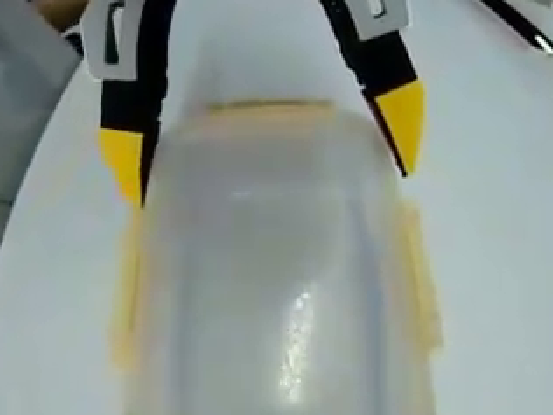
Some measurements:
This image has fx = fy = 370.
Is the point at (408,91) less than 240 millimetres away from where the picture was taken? Yes.
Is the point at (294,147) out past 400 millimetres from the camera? No.
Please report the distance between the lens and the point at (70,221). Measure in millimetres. 236 millimetres.
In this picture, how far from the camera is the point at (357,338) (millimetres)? 160 millimetres.
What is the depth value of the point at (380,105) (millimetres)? 140 millimetres.
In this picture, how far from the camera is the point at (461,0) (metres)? 0.437 metres.
